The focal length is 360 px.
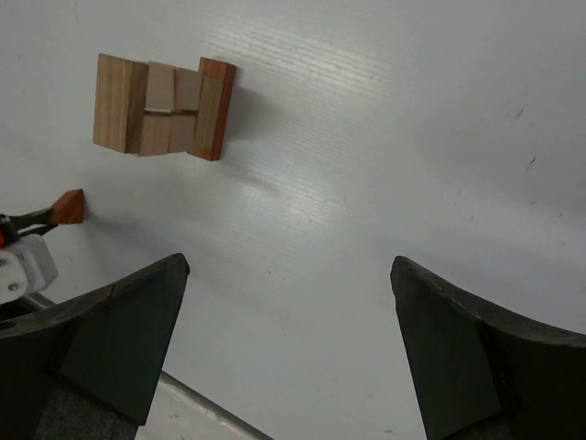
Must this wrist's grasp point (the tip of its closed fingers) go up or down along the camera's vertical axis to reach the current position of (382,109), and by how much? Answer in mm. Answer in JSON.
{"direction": "up", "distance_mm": 106}

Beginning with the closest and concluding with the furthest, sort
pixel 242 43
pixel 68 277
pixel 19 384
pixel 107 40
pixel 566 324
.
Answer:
pixel 19 384 < pixel 566 324 < pixel 242 43 < pixel 107 40 < pixel 68 277

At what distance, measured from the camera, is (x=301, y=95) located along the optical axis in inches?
12.19

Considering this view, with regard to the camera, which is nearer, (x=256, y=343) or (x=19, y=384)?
(x=19, y=384)

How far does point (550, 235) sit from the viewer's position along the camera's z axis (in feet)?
0.87

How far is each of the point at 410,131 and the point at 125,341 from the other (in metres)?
0.25

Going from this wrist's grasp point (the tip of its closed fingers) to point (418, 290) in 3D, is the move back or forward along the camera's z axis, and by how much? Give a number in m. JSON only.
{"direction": "back", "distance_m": 0.035}

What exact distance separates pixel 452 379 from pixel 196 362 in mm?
398

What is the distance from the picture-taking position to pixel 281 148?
0.33 metres

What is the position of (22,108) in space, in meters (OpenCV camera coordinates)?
(-0.343, -0.135, 0.439)

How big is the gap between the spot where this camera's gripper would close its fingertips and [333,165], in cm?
17.9

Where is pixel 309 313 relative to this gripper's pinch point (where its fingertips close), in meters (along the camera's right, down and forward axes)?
(0.015, 0.076, 0.206)

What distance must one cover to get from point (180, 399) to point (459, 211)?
15.52 inches

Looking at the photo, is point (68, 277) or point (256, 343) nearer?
point (256, 343)

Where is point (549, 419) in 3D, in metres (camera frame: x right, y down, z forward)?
(0.041, 0.033, 0.058)

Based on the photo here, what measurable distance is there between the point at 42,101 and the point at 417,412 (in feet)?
1.75

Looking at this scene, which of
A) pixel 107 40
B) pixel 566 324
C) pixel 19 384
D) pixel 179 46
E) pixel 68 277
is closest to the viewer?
pixel 19 384

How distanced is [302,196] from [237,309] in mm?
148

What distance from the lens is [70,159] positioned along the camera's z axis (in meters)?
0.43

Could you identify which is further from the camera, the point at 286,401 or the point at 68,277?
the point at 68,277

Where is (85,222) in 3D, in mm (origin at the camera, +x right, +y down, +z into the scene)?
(-267, 5, 444)

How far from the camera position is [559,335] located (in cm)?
7.0

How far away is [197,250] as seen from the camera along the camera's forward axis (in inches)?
15.32

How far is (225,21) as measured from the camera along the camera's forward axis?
12.57 inches

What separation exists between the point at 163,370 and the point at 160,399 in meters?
0.04

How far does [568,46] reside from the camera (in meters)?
0.24

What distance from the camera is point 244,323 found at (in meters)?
0.39
